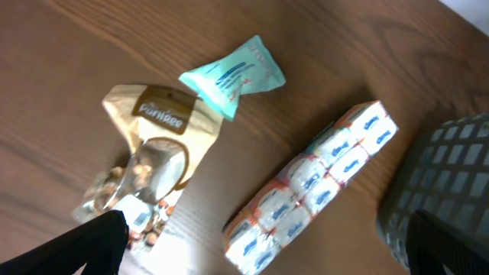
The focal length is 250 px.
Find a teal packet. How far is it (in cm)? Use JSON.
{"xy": [233, 72], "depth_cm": 32.0}
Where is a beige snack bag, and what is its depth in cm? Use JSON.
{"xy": [150, 156], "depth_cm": 31.1}
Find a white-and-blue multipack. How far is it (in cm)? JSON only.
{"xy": [313, 187], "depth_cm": 31.1}
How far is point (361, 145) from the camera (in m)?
0.314
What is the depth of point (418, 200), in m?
0.318
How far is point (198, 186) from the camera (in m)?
0.359
